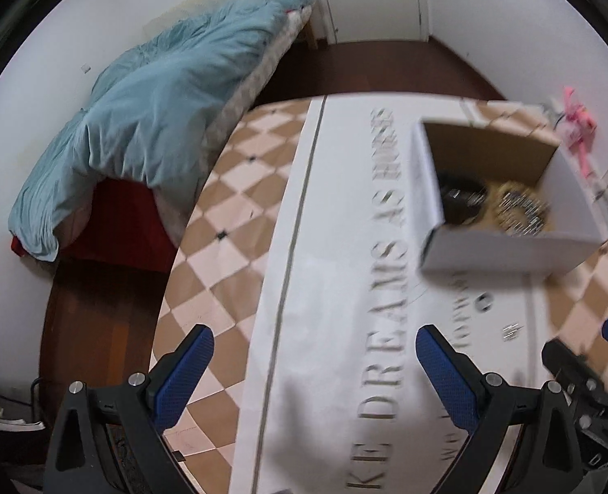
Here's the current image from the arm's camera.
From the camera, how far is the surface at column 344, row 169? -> about 0.267 metres
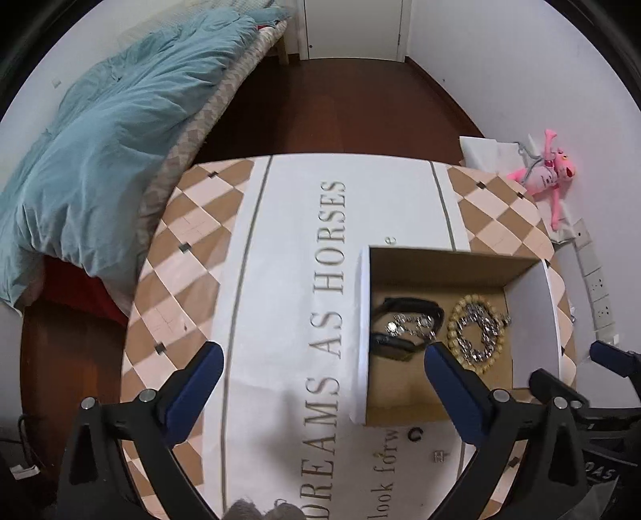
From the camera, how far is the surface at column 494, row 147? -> about 0.654 metres
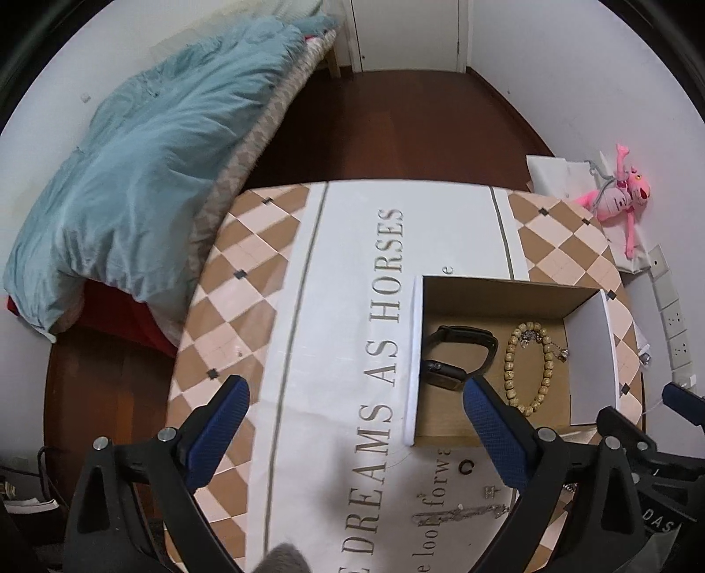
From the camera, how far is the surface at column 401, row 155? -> about 1.033 metres
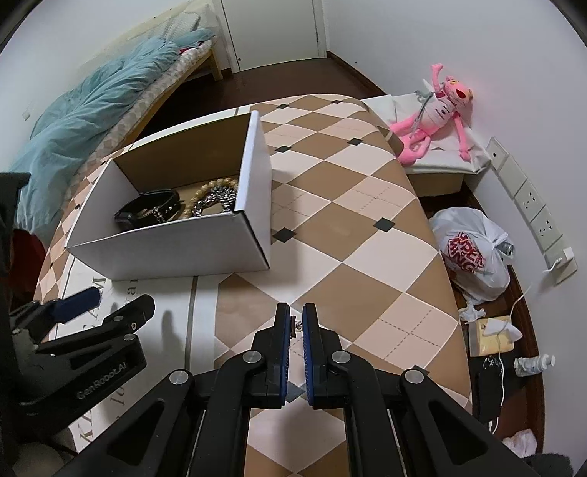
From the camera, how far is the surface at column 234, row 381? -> about 0.059 metres
